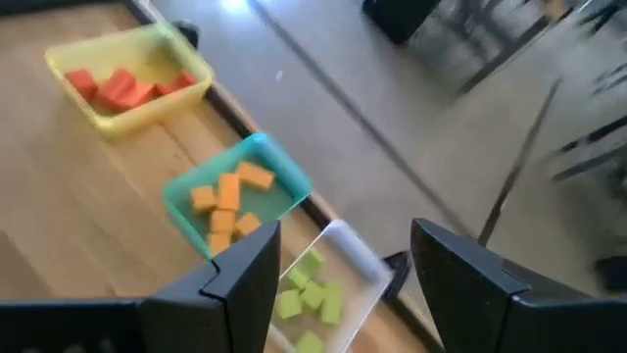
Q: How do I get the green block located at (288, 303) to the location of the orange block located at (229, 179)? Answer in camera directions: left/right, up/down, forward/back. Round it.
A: left: 9 centimetres / up: 18 centimetres / forward: 2 centimetres
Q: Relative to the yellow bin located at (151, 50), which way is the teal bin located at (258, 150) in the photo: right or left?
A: right
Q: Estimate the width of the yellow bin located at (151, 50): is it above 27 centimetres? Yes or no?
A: no
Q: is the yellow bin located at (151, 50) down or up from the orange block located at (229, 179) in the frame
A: up
